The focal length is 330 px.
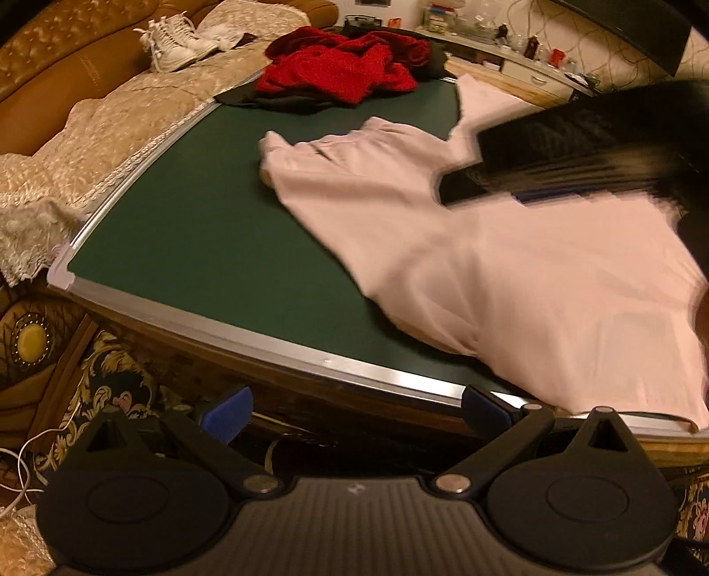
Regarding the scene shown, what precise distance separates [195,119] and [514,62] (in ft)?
6.65

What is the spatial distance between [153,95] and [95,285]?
83.8 cm

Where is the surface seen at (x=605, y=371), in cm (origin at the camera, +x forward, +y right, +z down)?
(19.7, 19.1, 5.1)

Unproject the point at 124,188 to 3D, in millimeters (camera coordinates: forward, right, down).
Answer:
(272, -252, -126)

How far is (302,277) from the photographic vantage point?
226 millimetres

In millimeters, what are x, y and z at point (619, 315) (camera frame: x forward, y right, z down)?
(228, 237, 9)

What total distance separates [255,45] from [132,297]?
1245mm

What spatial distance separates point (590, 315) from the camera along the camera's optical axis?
0.736ft

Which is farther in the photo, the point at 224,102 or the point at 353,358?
the point at 224,102

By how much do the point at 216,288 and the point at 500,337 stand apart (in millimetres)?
196

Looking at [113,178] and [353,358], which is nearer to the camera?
[353,358]

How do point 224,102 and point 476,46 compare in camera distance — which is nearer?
point 224,102

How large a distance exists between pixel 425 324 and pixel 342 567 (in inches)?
6.54

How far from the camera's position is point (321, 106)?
0.36 meters

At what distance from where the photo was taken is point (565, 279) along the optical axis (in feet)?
0.79

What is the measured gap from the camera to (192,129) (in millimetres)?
339

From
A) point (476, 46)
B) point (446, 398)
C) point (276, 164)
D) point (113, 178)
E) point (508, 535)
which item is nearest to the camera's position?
point (508, 535)

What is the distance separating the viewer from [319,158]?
0.28 m

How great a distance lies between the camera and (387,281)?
21.7 cm

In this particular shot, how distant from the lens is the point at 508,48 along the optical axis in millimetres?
1502

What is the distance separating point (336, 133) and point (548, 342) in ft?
1.00

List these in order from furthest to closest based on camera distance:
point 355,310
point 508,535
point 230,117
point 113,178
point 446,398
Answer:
1. point 113,178
2. point 230,117
3. point 355,310
4. point 446,398
5. point 508,535

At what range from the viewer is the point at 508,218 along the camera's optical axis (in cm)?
27.3
